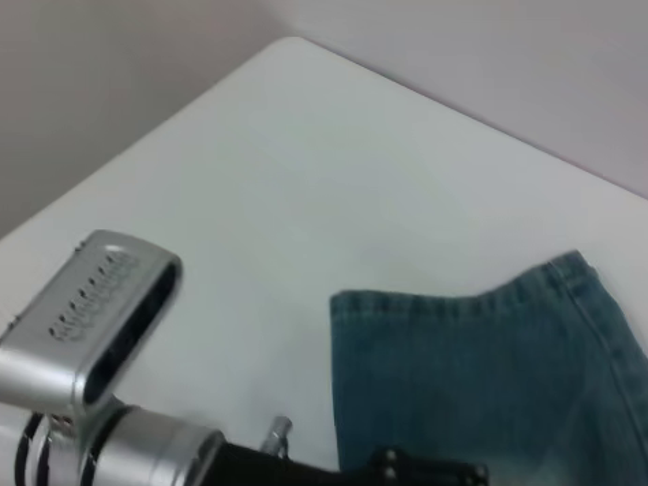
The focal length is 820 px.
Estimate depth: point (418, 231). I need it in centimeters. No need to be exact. The camera is 62 cm from point (418, 231).
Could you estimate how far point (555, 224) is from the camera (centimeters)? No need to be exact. Close to 57 cm.
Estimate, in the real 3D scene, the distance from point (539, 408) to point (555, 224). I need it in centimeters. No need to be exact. Around 15 cm.
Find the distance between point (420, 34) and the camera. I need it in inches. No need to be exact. It's about 25 in away.
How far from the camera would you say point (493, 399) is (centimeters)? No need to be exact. Close to 49 cm.
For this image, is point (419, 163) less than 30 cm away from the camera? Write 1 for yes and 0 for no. 0
